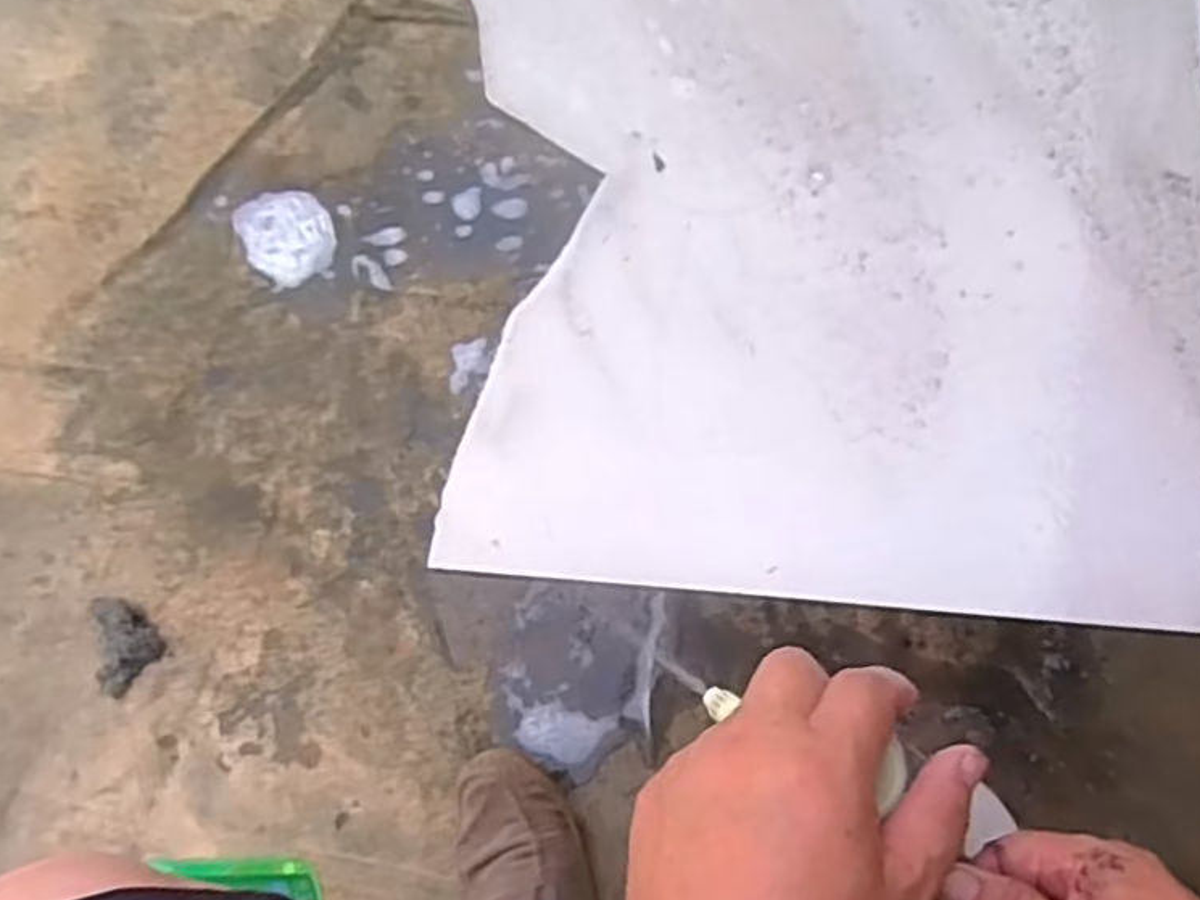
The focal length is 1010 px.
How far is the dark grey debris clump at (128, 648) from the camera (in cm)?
84.6
